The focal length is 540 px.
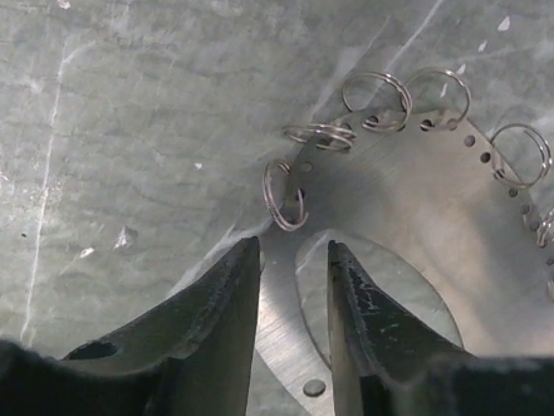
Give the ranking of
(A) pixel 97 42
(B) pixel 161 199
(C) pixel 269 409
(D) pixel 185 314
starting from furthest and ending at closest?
(C) pixel 269 409 → (B) pixel 161 199 → (A) pixel 97 42 → (D) pixel 185 314

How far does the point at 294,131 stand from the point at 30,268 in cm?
9.4

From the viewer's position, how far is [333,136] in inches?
7.02

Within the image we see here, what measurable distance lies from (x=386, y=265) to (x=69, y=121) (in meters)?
0.119

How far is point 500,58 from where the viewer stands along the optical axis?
0.587 feet

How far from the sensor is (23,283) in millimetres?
179

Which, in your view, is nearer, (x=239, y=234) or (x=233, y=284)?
(x=233, y=284)

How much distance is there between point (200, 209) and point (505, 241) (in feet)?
0.391

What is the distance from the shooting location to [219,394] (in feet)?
0.303

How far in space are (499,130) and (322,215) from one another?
0.233ft

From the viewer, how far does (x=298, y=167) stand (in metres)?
0.181

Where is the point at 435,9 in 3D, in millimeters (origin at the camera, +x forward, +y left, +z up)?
(168, -51, 64)

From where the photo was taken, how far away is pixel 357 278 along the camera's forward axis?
11.2 cm

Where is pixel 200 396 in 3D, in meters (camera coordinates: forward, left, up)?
(0.077, 0.011, -0.026)

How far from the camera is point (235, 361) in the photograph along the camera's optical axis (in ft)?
0.357

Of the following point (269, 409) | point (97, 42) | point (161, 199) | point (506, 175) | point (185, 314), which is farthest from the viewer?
point (269, 409)

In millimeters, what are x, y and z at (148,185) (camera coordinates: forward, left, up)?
(174, 40, 7)

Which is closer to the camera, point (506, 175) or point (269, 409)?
point (506, 175)

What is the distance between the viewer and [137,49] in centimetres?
15.8

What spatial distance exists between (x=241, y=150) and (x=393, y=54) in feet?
0.190

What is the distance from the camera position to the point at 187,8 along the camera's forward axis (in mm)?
156

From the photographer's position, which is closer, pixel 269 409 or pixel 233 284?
pixel 233 284

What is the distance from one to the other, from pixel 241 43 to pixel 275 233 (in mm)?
64
